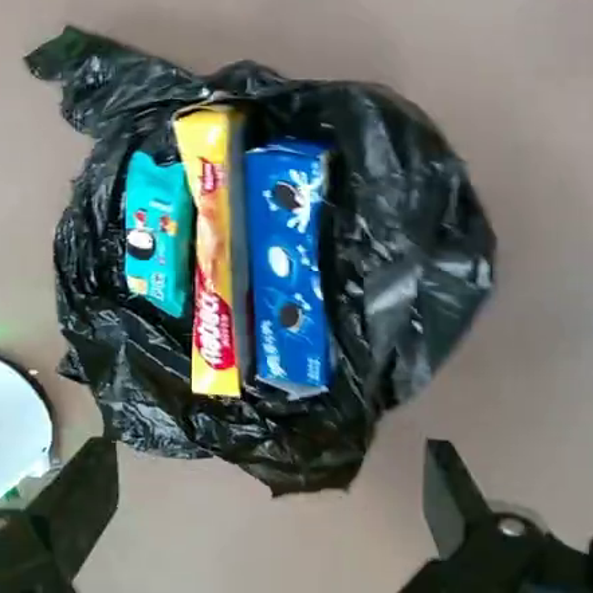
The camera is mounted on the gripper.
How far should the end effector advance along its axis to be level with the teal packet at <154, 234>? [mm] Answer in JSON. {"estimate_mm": 268}
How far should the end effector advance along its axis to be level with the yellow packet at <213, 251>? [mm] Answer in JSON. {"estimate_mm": 178}
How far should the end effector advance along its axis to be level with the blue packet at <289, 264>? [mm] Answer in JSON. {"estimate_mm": 201}
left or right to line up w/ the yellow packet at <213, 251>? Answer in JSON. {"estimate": "left"}
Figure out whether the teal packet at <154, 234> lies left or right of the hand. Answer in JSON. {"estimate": "left"}
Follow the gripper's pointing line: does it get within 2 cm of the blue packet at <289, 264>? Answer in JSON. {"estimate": false}
